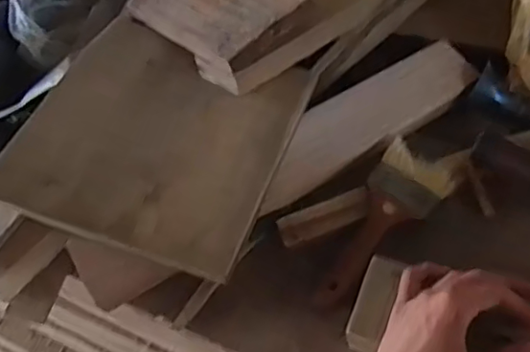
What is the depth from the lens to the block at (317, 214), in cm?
58.3
